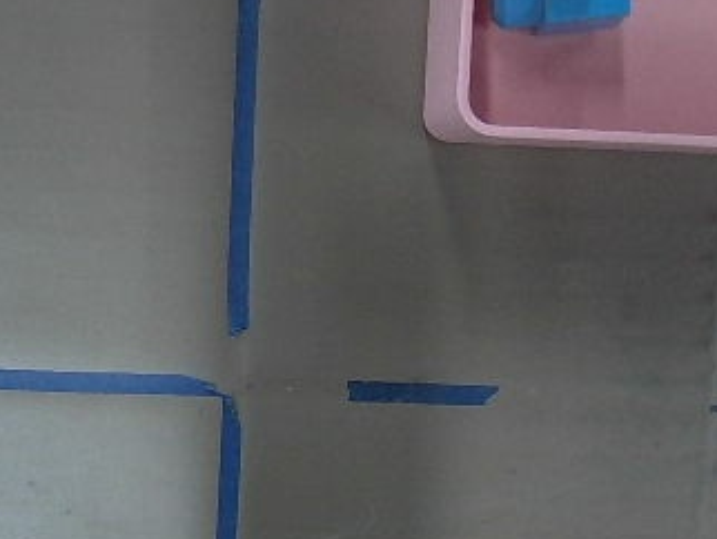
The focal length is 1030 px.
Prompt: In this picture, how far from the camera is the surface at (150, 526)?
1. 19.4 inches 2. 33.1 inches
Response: 1.

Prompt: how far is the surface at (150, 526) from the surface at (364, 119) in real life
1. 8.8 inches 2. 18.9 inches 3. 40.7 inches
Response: 1.

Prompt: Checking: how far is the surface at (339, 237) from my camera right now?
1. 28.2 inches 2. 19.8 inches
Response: 2.

